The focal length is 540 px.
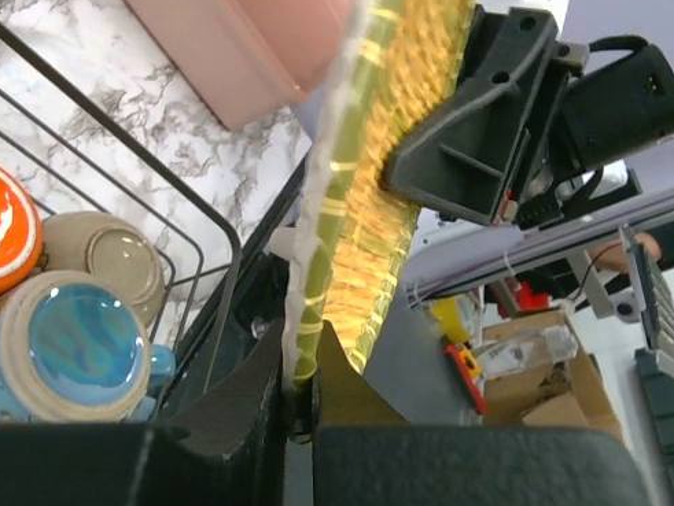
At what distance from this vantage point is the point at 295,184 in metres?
0.770

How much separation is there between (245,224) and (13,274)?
0.374m

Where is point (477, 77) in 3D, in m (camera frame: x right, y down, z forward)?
(0.061, -0.077, 0.237)

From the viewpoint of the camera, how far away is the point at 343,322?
193 mm

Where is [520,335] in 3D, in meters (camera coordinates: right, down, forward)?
(0.368, 0.165, 1.077)

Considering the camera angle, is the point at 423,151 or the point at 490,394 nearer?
the point at 423,151

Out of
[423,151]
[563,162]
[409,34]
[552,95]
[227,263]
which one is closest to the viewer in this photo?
[409,34]

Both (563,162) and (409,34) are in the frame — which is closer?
(409,34)

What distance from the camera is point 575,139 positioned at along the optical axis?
0.320 m

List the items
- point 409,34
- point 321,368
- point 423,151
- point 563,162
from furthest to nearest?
point 563,162
point 423,151
point 409,34
point 321,368

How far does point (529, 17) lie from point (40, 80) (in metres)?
0.414

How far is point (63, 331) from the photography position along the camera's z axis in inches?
10.12

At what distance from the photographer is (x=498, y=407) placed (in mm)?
1116

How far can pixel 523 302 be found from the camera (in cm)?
149.0

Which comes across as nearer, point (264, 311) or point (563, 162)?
point (563, 162)

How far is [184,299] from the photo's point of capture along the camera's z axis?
0.519 m

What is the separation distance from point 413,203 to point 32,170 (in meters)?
0.340

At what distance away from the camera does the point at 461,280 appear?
913 millimetres

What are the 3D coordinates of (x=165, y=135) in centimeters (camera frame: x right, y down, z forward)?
(-18.5, -12.7, 57.8)

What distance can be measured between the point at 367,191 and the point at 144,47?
1.663ft

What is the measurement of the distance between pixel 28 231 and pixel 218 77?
380mm

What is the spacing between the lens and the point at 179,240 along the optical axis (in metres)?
0.540

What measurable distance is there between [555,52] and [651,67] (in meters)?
0.077
